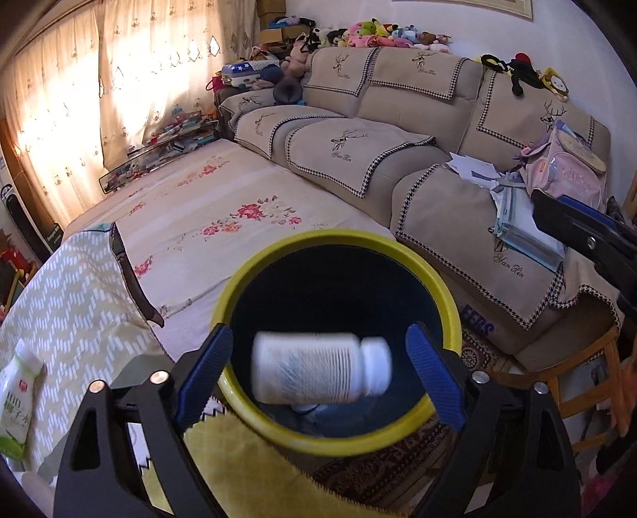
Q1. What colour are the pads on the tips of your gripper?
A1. The pads on your gripper tips are blue.

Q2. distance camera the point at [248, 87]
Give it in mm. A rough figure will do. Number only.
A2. 1621

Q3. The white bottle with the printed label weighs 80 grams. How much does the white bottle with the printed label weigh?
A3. The white bottle weighs 80 grams.

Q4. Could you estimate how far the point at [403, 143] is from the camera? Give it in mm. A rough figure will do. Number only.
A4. 933

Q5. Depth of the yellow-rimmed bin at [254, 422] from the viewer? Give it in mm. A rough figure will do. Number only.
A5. 146

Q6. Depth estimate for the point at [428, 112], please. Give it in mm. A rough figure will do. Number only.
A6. 1031

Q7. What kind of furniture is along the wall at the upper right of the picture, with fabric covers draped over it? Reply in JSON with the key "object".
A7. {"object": "sofa"}

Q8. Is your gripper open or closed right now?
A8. It is open.

